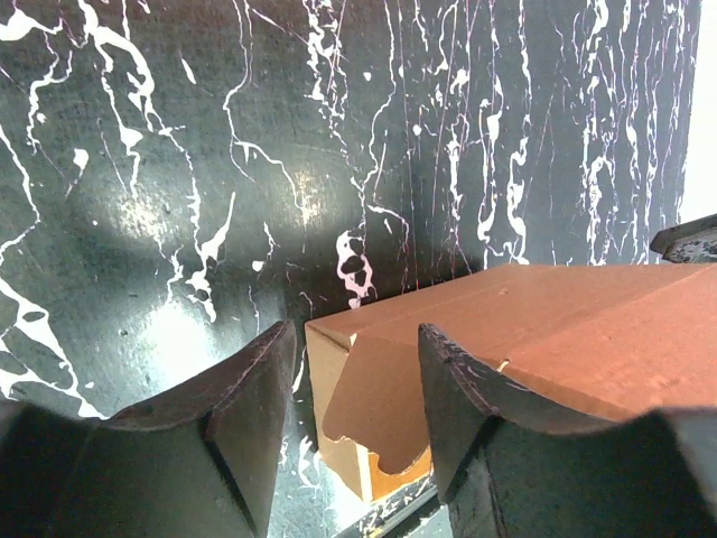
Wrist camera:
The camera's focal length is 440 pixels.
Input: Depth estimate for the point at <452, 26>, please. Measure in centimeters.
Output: 28.4 cm
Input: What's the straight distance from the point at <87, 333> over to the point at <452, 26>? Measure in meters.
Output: 0.276 m
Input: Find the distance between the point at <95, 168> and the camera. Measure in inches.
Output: 7.0 in
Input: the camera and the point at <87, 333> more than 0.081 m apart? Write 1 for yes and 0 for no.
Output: 1
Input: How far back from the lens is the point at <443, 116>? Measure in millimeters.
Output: 292 mm
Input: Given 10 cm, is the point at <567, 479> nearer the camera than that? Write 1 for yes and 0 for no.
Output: 1
